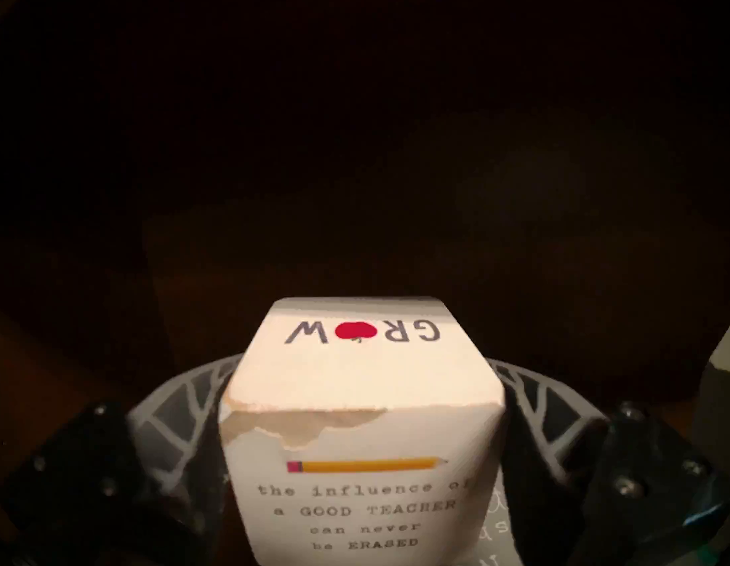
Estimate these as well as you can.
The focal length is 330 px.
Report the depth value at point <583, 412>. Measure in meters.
~0.069 m

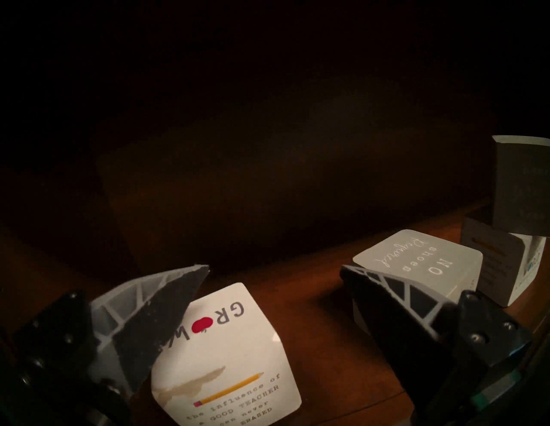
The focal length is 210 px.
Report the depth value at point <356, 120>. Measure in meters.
~0.335 m

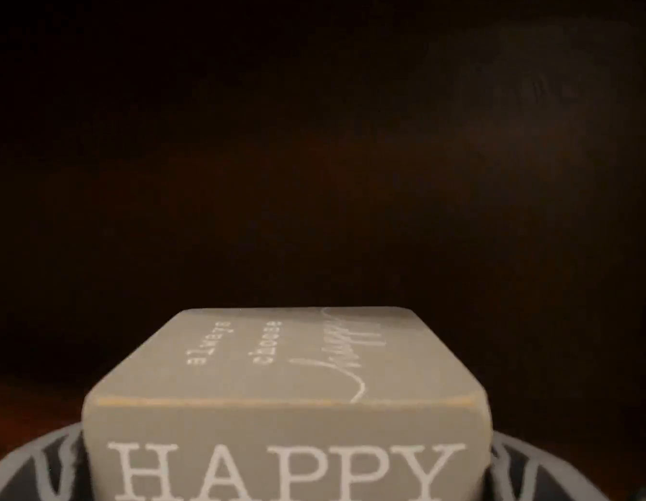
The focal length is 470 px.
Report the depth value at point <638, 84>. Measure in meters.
~0.236 m

